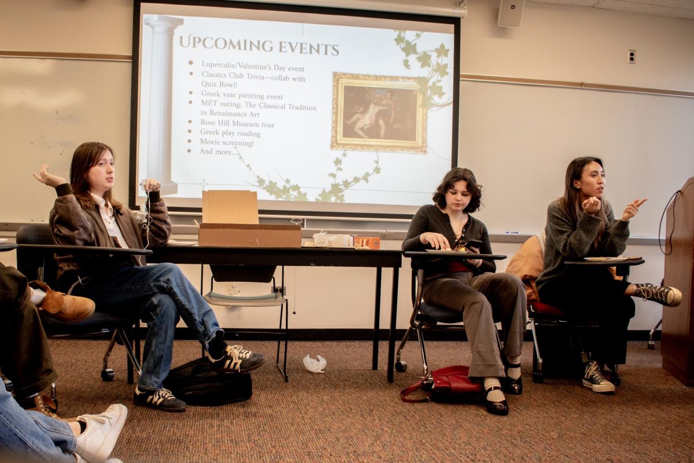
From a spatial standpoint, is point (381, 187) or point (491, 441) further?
point (381, 187)

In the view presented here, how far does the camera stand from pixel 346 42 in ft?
13.6

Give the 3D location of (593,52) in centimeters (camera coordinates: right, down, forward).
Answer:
(203, -147, 446)

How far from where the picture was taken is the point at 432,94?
4219 millimetres

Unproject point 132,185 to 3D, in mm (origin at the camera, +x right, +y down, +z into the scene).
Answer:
(-1565, -336, 3959)

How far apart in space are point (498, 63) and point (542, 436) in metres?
3.12

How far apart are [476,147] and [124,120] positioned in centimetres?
270

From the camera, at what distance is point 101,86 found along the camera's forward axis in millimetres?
3965

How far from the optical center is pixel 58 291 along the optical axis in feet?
7.60

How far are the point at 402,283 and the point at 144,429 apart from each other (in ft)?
8.42

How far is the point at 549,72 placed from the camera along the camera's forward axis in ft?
14.4

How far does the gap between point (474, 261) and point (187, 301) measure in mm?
1493

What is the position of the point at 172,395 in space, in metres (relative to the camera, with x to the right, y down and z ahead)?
(-0.75, 0.71, 2.34)

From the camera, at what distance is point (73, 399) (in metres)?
2.40

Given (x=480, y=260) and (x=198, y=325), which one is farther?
(x=480, y=260)

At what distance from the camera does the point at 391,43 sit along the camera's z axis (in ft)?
13.8

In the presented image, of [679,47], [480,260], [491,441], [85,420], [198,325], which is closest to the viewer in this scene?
[85,420]

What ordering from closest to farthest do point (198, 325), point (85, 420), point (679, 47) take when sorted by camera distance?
point (85, 420), point (198, 325), point (679, 47)

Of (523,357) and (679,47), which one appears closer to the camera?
(523,357)

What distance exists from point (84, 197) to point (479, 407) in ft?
6.75

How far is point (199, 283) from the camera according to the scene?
4.07m

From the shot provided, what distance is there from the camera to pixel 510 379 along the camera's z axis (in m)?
2.70

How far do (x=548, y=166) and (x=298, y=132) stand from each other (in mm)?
2037
